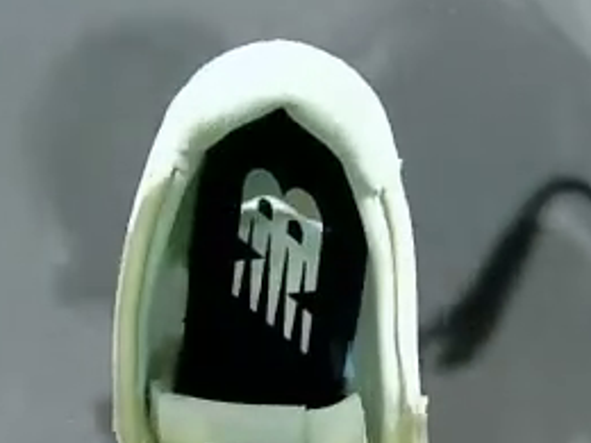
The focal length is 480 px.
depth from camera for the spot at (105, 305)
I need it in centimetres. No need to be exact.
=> 20cm
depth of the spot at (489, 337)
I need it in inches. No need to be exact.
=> 8in
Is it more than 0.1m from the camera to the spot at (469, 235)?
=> Yep
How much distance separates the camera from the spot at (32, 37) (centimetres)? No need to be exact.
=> 20cm
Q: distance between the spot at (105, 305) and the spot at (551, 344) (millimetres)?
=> 217mm
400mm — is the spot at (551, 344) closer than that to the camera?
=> Yep
